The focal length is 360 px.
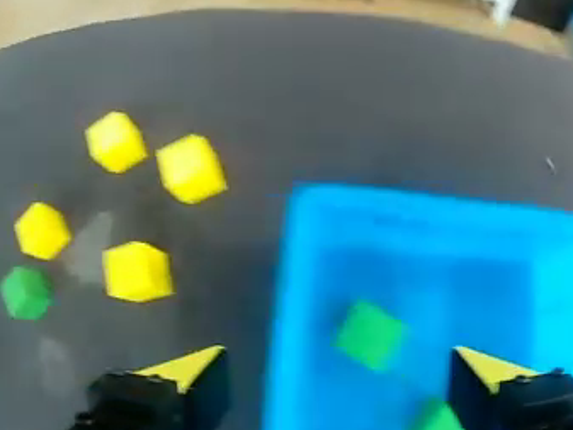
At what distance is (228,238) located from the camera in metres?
0.241

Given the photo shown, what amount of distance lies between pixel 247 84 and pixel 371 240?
166 millimetres

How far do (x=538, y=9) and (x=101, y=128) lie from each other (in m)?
1.629

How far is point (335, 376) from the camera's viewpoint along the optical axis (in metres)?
0.201

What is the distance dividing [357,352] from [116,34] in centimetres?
39.6

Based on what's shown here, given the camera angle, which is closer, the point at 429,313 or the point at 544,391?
the point at 544,391

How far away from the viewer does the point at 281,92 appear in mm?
273

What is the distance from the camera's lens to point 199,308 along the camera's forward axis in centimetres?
22.9

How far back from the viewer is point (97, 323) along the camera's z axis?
0.235m

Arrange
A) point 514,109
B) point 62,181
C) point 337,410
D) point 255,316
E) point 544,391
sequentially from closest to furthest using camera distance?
point 544,391
point 337,410
point 255,316
point 514,109
point 62,181

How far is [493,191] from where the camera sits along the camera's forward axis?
0.226m

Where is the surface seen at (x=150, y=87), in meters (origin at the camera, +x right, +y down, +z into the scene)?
(-0.128, -0.115, 0.298)

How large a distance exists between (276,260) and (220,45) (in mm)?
206

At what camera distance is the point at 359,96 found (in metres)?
0.263

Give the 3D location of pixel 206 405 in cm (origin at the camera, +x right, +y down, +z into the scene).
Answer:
(-2.4, 5.2, 8.9)

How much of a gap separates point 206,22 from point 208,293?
0.844ft

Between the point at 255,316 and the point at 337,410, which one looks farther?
the point at 255,316

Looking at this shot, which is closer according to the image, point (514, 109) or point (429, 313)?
point (429, 313)

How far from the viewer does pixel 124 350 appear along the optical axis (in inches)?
8.92

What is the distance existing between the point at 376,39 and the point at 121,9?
5.824 feet

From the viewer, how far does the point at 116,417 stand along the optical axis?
65mm

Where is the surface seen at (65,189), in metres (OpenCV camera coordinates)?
(-0.200, -0.024, 0.278)

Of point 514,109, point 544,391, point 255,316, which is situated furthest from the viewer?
point 514,109
